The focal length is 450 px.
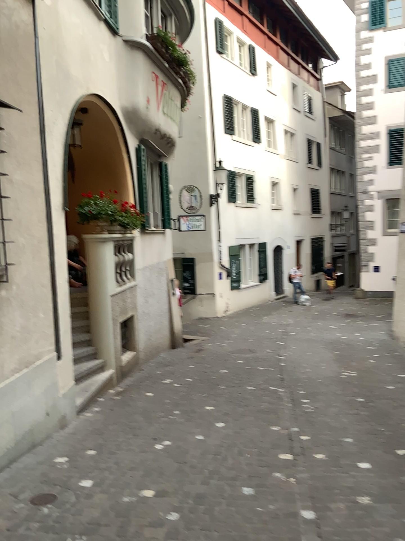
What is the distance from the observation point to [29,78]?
4203mm

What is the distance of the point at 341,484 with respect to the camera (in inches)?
135

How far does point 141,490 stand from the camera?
331 centimetres

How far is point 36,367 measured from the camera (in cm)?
429

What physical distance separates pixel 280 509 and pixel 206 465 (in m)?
0.87

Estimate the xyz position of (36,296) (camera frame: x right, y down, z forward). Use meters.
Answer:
(-1.62, 0.26, 4.37)

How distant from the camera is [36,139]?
4.28m

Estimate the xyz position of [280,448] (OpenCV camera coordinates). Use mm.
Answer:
(712, 1648, 4156)

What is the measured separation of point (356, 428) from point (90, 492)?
2707mm

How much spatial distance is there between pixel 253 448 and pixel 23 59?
414 centimetres

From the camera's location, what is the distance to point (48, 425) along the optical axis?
4.48 m

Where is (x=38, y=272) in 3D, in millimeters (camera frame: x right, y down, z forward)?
(-1622, 36, 4422)

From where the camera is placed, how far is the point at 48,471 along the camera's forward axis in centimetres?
364

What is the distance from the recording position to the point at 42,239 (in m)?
4.52

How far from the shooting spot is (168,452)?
13.3ft
